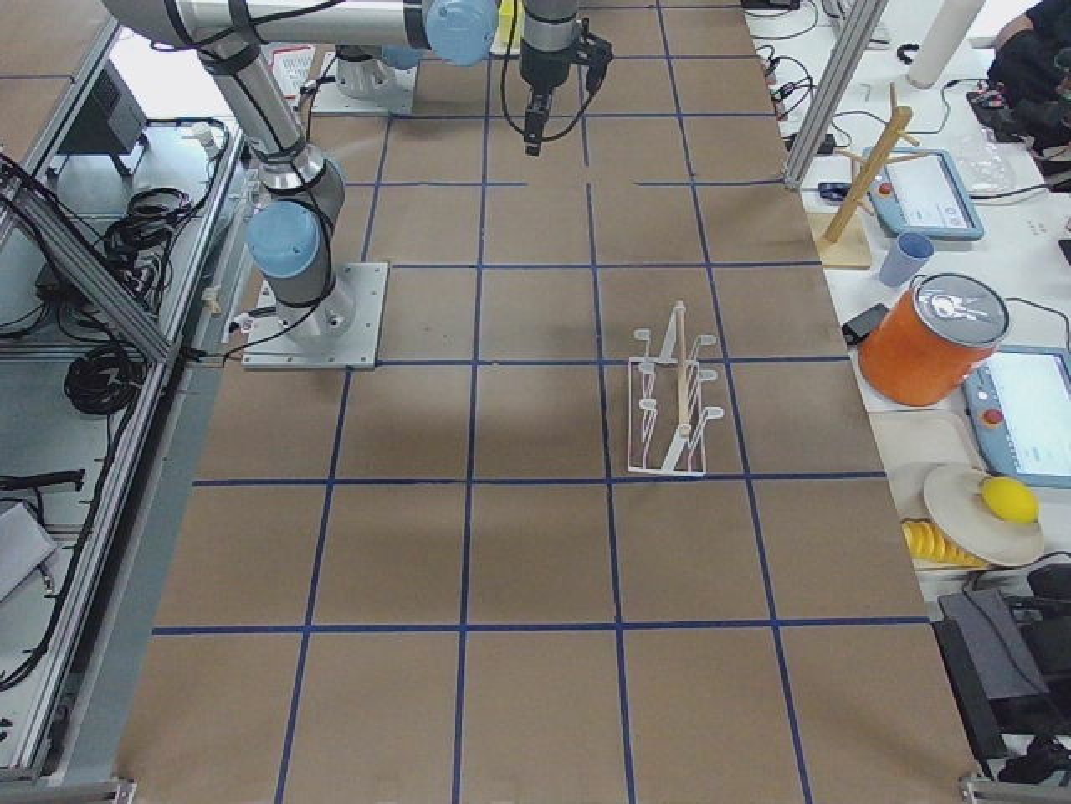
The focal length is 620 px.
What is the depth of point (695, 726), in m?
0.876
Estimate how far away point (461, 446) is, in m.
1.090
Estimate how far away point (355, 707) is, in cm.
89.1
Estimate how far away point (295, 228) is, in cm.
103.0
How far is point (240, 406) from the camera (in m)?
1.135
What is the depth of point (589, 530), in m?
1.019
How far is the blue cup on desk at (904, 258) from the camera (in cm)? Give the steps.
True size ~ 12.5 cm
Edge pixels: (884, 281), (925, 235)
Size in the image = sqrt((925 - 884)**2 + (281 - 235)**2) = 62 px
Distance from the camera = focal length * true size / size in the image = 620 * 12.5 / 62 = 125.0 cm
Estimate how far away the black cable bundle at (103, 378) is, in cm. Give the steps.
True size ~ 21.9 cm
Edge pixels: (87, 410), (119, 346)
Size in the image = sqrt((119 - 87)**2 + (410 - 346)**2) = 72 px
Distance from the camera = focal length * true size / size in the image = 620 * 21.9 / 72 = 188.6 cm
